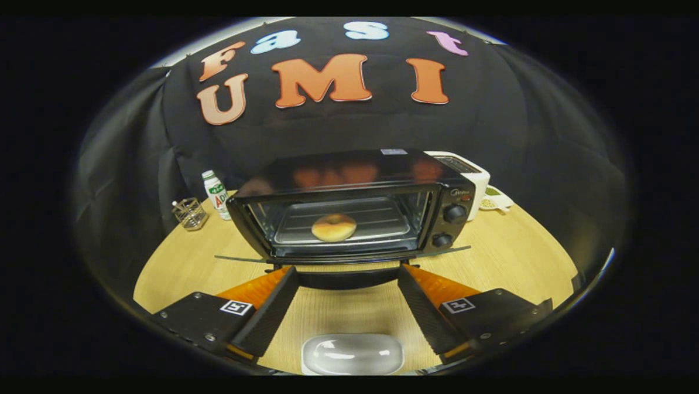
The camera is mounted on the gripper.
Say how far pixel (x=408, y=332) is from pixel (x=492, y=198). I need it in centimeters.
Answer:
60.8 cm.
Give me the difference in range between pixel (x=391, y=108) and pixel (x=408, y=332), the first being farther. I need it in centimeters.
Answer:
47.3 cm.
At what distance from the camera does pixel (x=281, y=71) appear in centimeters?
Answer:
56.7 cm.
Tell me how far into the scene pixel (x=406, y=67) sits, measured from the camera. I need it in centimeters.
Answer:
55.6 cm.
